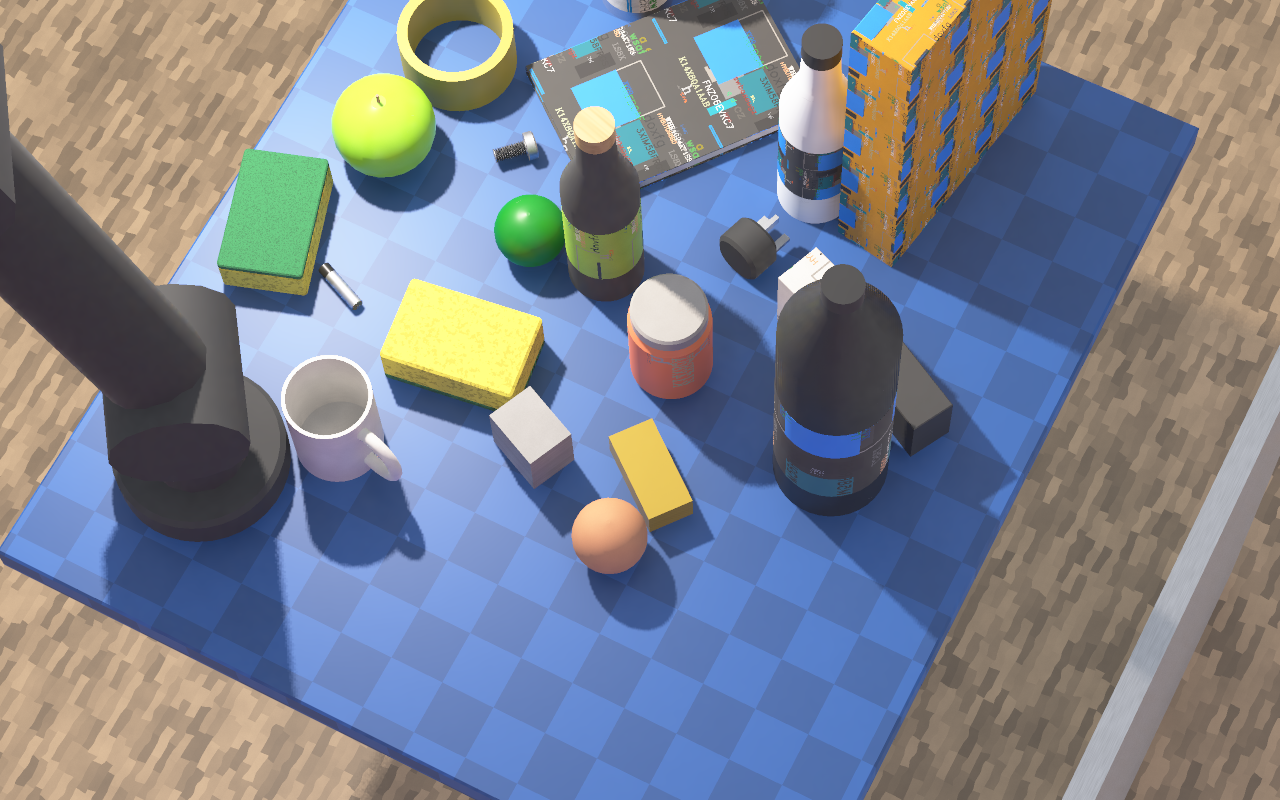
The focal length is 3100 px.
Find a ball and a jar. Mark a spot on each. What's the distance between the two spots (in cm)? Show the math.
Ball: pixel (529, 230), depth: about 239.0 cm
Jar: pixel (670, 336), depth: about 229.8 cm
Difference in the image plane: about 13.6 cm
Depth difference = 239.0 - 229.8 = 9.2 cm
Total distance = sqrt(difference in the image plane^2 + depth difference^2) = sqrt(13.6^2 + 9.2^2) = 16.4 cm
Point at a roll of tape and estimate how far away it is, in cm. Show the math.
Position in the image: (462, 83)
Opposite edges: (400, 55), (516, 55)
Size in pixels = 516 - 400 = 116 px
True size: about 9.2 cm
Depth = focal length * true size / size in pixels = 3100 * 9.2 / 116 = 245.9 cm
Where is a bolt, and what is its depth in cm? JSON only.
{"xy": [518, 148], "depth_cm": 246.2}
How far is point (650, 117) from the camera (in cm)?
247.3
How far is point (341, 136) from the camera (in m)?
2.425
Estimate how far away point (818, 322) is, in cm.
210.5
